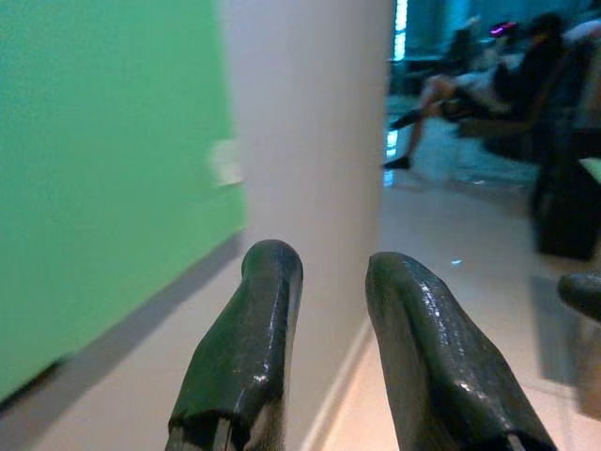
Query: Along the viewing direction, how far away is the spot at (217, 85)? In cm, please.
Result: Its depth is about 33.5 cm.
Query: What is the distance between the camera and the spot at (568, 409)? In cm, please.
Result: 98.6 cm from the camera.
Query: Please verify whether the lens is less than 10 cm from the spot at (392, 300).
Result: yes
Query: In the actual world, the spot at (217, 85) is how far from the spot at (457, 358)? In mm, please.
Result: About 327 mm.
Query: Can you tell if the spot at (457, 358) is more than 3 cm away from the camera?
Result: yes
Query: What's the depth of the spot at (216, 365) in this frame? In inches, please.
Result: Its depth is about 2.4 in.
